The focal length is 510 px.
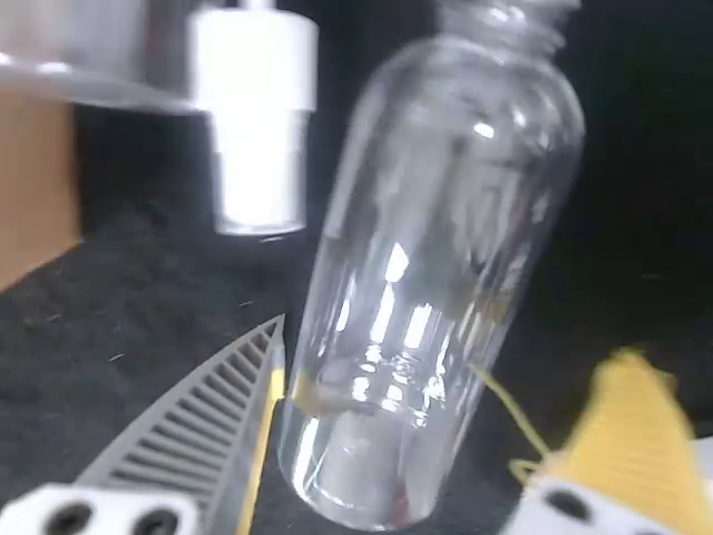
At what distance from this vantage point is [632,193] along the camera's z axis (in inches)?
4.77

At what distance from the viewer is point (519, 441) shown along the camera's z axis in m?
0.146

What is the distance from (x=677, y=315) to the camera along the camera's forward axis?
128 mm

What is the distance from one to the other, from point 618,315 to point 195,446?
107 mm

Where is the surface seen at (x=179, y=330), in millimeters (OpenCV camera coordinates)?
(-48, 20, 151)

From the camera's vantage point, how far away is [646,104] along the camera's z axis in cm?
11.5

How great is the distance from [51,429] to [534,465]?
15.5 centimetres

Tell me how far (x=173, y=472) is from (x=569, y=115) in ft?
0.361

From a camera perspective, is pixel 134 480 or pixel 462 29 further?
pixel 462 29

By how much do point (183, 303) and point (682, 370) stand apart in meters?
0.136

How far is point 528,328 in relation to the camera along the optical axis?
0.135 m

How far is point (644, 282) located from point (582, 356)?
2.5 cm

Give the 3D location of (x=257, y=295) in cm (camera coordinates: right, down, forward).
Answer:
(-2.4, 1.0, 14.3)

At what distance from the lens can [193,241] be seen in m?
0.141

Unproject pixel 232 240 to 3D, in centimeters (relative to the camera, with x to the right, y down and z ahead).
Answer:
(-3.1, -0.6, 13.9)

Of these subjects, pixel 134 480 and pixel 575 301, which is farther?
pixel 575 301

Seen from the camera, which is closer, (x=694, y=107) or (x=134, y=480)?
(x=134, y=480)

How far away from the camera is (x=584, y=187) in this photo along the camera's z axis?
122 millimetres

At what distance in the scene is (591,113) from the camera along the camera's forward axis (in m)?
0.117

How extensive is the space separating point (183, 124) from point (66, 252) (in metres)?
0.052

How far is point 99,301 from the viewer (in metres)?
0.152
